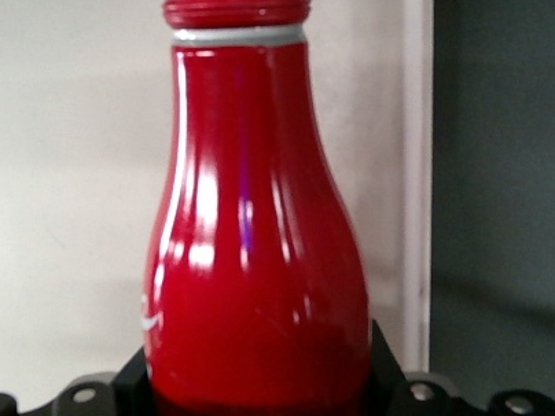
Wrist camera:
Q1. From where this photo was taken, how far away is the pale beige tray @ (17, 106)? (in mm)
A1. Approx. 212 millimeters

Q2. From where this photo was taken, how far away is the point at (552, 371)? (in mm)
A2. Approx. 166 millimeters

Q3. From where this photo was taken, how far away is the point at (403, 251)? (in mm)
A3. Approx. 172 millimeters

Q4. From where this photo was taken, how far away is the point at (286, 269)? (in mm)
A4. Approx. 113 millimeters

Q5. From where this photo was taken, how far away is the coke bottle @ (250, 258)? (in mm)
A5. Approx. 112 millimeters

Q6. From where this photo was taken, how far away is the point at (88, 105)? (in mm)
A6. Approx. 199 millimeters

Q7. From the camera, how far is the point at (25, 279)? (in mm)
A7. Approx. 237 millimeters

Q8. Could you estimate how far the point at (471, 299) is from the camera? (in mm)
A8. Approx. 168 millimeters

